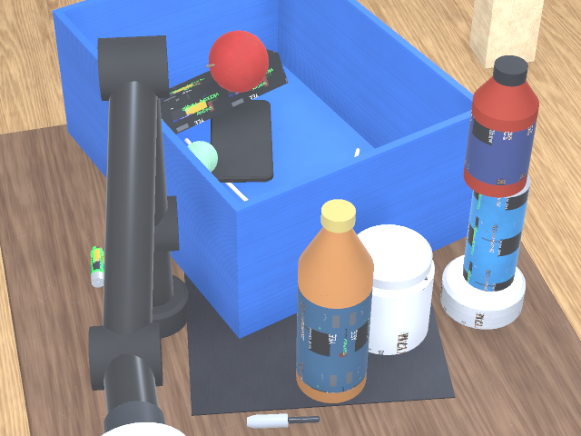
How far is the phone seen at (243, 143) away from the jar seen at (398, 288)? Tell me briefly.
Straight line: 37 centimeters.
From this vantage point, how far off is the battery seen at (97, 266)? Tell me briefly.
Looks like 138 centimeters.
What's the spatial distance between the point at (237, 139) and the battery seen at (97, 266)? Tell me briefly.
Just about 26 centimeters.
